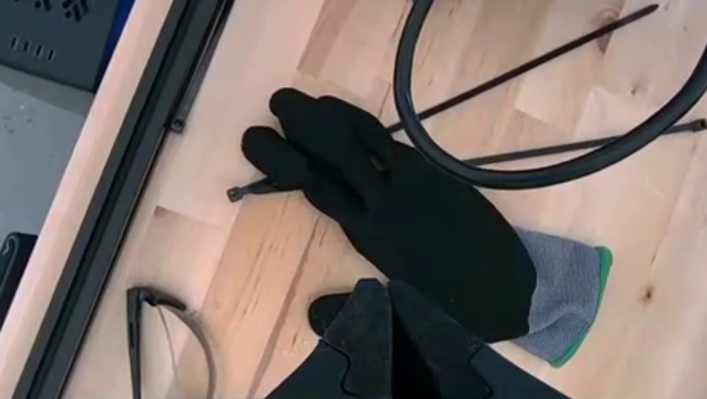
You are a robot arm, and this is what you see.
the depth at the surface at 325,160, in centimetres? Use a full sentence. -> The camera is separated from the surface at 325,160 by 28.7 centimetres.
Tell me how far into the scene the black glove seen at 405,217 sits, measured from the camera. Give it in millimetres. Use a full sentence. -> The camera sees the black glove seen at 405,217 at a depth of 297 millimetres.
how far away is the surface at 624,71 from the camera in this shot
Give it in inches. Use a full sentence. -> The range from the camera to the surface at 624,71 is 13.0 inches.
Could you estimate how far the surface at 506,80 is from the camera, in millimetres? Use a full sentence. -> Relative to the camera, the surface at 506,80 sits at a depth of 318 millimetres.
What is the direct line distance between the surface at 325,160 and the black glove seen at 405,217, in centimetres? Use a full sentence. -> The black glove seen at 405,217 lies at a distance from the surface at 325,160 of about 5.8 centimetres.
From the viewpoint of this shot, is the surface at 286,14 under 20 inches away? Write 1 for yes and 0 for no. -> 1
